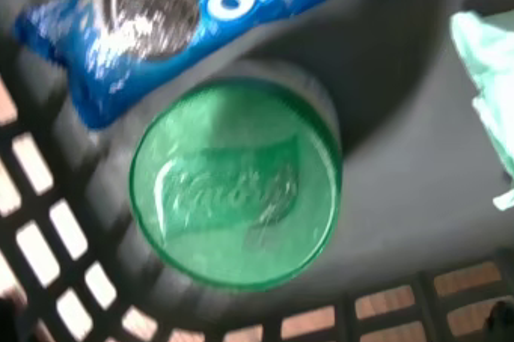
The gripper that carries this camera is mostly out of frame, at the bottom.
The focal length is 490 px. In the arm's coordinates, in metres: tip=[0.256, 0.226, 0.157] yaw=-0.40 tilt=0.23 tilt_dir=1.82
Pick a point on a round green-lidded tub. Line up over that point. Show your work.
Round green-lidded tub: pixel (235, 166)
Where the gripper would land: (267, 215)
Gap right in the picture ≈ -0.010 m
Gap up in the picture ≈ 0.015 m
Picture right, in the arm's axes = (cos(yaw), sin(yaw)) = (cos(-0.40), sin(-0.40)) = (0.921, -0.389)
Picture up, in the arm's axes = (-sin(yaw), cos(yaw)) = (0.389, 0.921)
Move = gap right · picture right + gap up · picture up = -0.010 · (0.921, -0.389) + 0.015 · (0.389, 0.921) = (-0.003, 0.018) m
Target = tip + move = (0.256, 0.226) + (-0.003, 0.018) = (0.253, 0.244) m
Length of the move = √((-0.003)² + 0.018²) = 0.018 m
Already lined up (within 0.02 m)? 0.018 < 0.02, so yes
